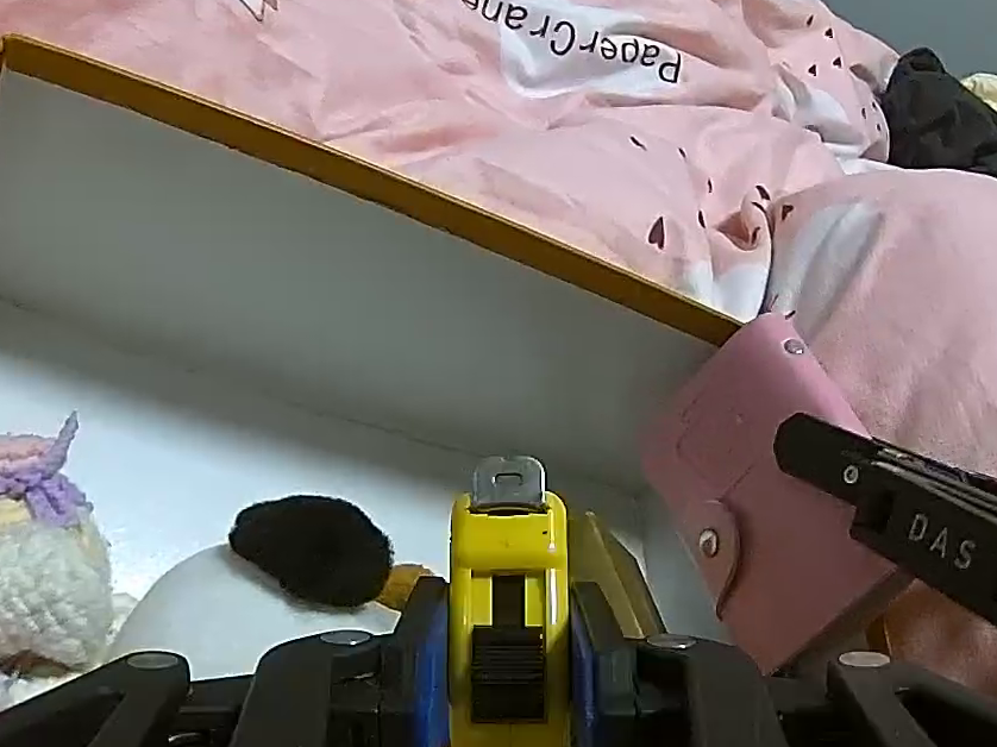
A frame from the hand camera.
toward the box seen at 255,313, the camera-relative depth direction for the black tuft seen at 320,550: farther
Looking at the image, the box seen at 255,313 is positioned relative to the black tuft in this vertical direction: up.
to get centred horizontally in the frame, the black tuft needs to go right.
